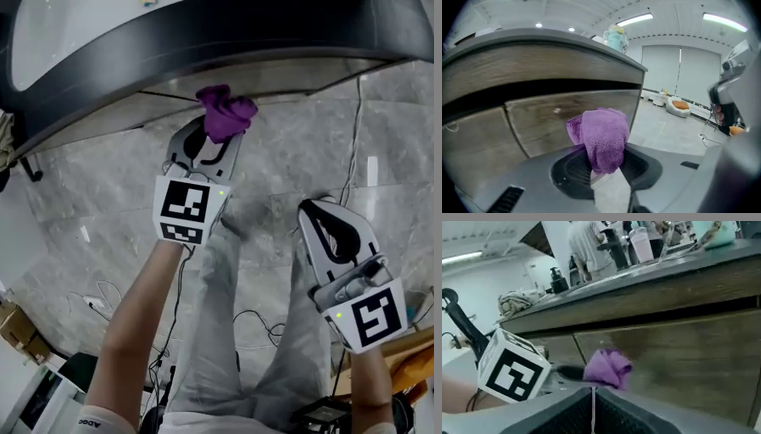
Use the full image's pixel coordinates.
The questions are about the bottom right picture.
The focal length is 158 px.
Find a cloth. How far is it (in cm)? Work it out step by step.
Pixel: (609, 368)
Edge pixels: (587, 362), (629, 372)
Size in the image = √((629 − 587)² + (372 − 362)²) = 43 px
Physical size ≈ 7.0 cm
Depth = focal length × physical size / size in the image = 158 × 7.0 / 43 = 25.7 cm
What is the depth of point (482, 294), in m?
4.551
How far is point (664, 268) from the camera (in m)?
0.208
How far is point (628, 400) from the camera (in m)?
0.085
